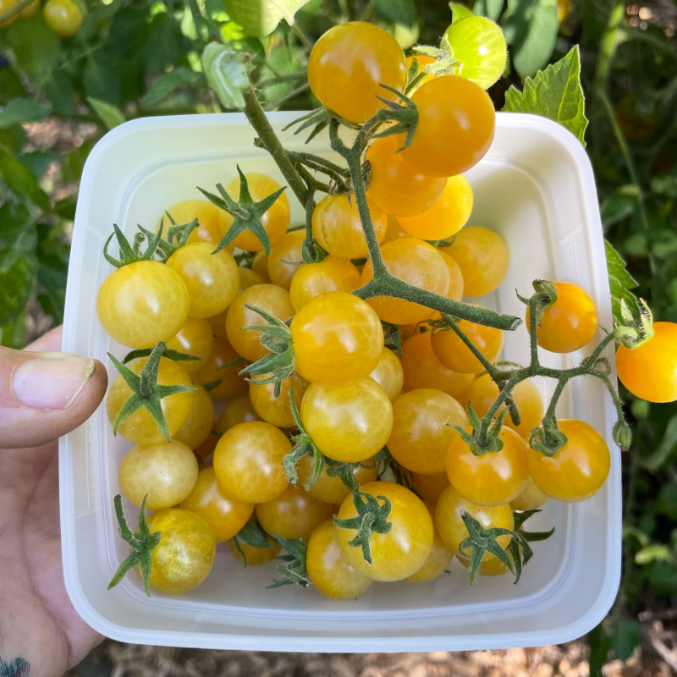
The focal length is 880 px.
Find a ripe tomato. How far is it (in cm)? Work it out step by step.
Location: (355, 69)
Edge pixels: (322, 105), (390, 35)
Apparent size = √((390 - 322)² + (105 - 35)²) = 98 px
Physical size ≈ 2.3 cm
Distance = focal length · physical size / apparent size = 880 · 2.3 / 98 = 20.7 cm
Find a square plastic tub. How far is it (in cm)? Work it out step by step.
Location: (393, 612)
Edge pixels: (80, 201), (597, 620)
Apparent size = √((597 - 80)² + (620 - 201)²) = 665 px
Physical size ≈ 18.8 cm
Distance = focal length · physical size / apparent size = 880 · 18.8 / 665 = 24.9 cm
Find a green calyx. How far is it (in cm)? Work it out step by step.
Location: (136, 544)
Edge pixels: (118, 493), (148, 596)
Apparent size = √((148 - 118)² + (596 - 493)²) = 107 px
Physical size ≈ 2.8 cm
Distance = focal length · physical size / apparent size = 880 · 2.8 / 107 = 23.0 cm
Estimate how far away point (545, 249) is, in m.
0.269
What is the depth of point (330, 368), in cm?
19.7
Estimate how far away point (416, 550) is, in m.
0.224
